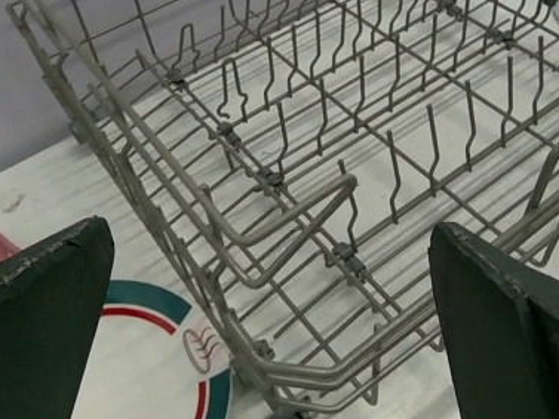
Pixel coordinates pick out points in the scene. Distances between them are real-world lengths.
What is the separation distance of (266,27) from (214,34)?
7.1cm

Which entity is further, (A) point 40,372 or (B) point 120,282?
(B) point 120,282

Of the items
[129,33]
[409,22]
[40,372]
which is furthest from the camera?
[409,22]

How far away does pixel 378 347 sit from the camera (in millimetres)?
298

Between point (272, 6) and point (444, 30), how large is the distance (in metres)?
0.209

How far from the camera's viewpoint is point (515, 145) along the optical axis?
559 mm

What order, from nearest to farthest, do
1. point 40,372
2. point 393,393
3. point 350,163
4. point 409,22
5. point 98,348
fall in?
point 40,372 < point 393,393 < point 98,348 < point 350,163 < point 409,22

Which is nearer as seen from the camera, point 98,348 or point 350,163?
point 98,348

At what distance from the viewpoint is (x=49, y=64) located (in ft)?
1.574

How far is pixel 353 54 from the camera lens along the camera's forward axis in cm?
64.6

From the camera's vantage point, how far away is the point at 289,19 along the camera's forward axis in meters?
0.718

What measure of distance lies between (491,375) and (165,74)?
61.4 centimetres

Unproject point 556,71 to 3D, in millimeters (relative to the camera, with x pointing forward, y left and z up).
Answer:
(610, -299, 148)

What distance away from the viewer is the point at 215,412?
0.429 metres

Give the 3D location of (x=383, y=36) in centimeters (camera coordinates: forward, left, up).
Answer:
(67.5, -12.3, 20.6)

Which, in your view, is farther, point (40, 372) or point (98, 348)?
point (98, 348)

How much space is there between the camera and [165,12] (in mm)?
627

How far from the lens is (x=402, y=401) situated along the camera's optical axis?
43.2 centimetres

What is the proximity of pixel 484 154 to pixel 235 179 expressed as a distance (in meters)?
0.238

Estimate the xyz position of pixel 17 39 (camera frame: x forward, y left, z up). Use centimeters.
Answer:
(55.4, 25.4, 16.5)

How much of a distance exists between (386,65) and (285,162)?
180 millimetres

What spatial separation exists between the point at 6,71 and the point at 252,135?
252 mm

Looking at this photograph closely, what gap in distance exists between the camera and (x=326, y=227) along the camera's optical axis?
0.526 meters
